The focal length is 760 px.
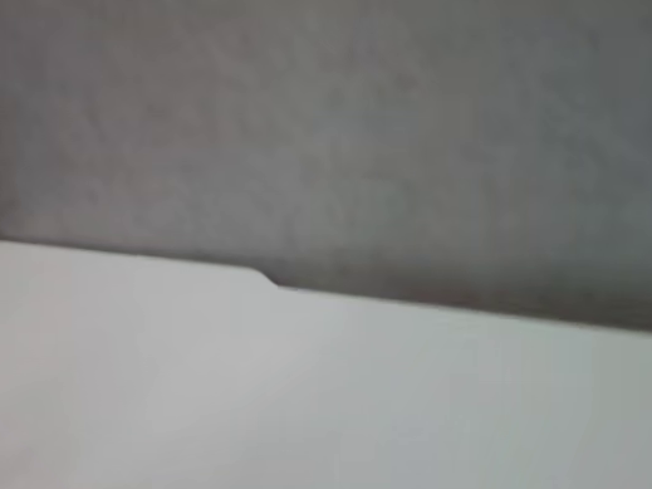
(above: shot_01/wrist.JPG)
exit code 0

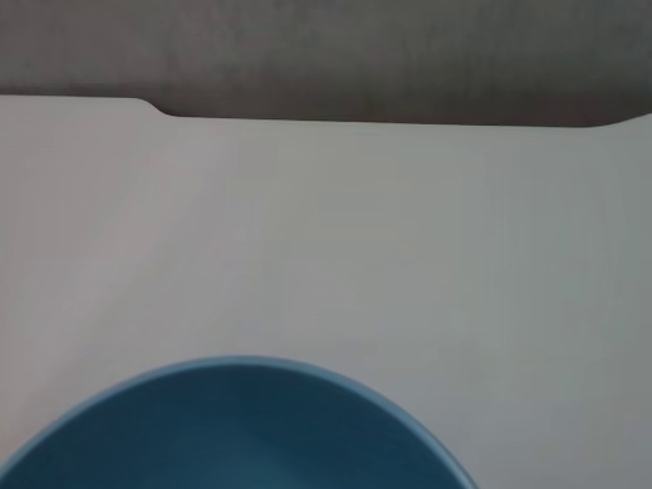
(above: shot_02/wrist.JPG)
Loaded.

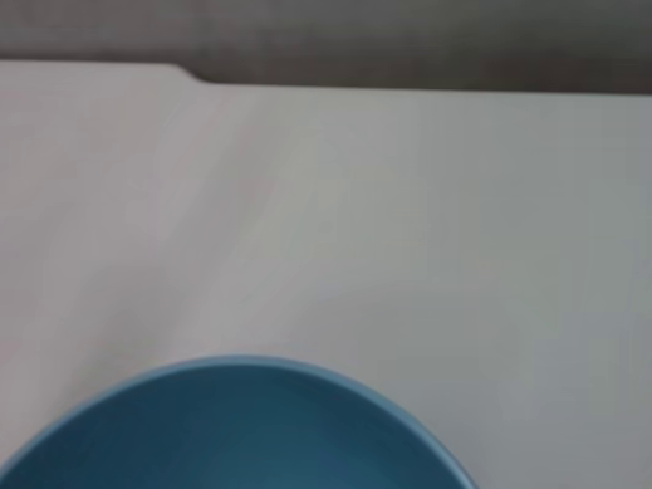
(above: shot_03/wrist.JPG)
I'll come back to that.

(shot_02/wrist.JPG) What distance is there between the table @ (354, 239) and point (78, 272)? The vector from the table @ (354, 239) to point (78, 272) has a length of 18.0 centimetres.
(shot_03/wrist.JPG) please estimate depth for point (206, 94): The distance from the camera to point (206, 94) comes out to 56.9 centimetres.
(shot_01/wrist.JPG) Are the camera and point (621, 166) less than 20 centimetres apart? Nope.
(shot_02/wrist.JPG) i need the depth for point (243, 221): Point (243, 221) has a depth from the camera of 48.7 centimetres.
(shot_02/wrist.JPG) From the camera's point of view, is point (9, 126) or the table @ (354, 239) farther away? Between the table @ (354, 239) and point (9, 126), the more distant from the lens is point (9, 126).
